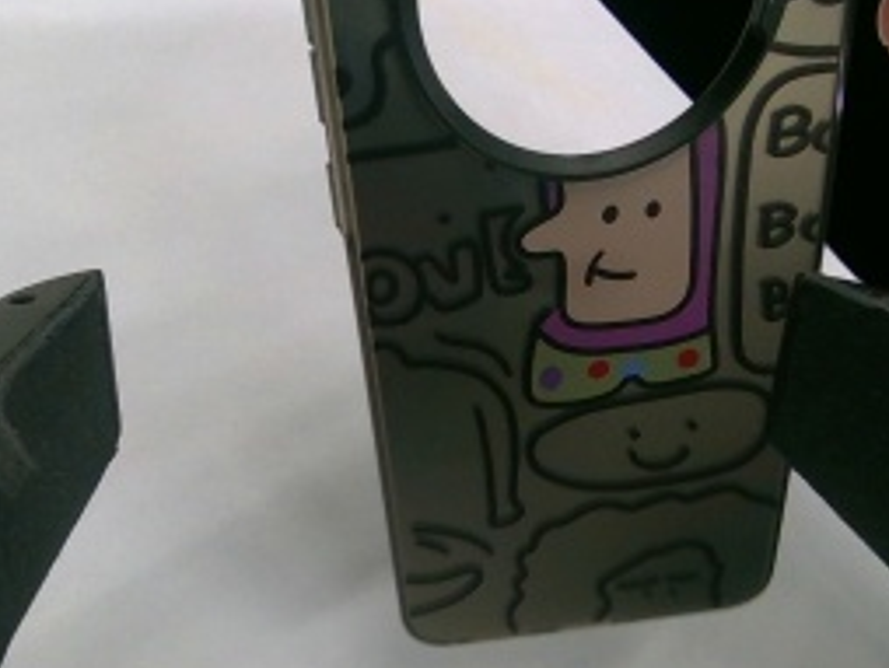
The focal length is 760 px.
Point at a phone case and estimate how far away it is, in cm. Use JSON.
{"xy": [582, 470], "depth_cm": 14.2}
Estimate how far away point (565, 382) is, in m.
0.134
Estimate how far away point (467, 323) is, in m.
0.129
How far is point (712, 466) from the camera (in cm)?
14.3
